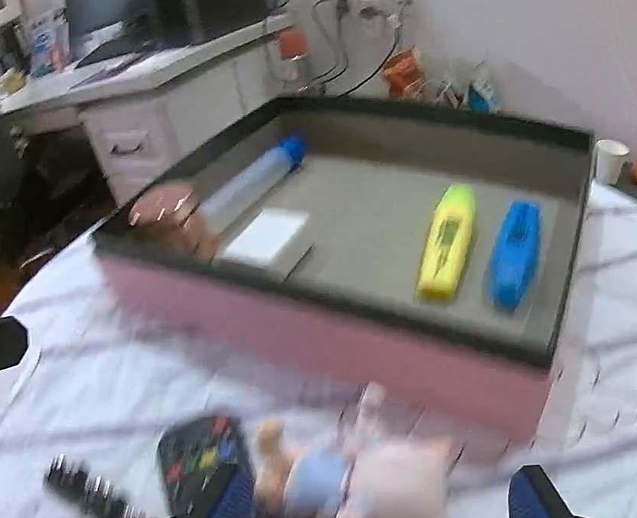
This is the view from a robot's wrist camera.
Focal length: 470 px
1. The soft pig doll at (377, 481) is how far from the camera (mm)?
153 mm
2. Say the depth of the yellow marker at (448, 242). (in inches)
11.0 in
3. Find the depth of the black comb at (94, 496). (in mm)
189 mm
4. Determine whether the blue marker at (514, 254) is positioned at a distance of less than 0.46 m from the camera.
yes
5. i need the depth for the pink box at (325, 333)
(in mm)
215 mm
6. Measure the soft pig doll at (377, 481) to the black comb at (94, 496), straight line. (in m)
0.140 m
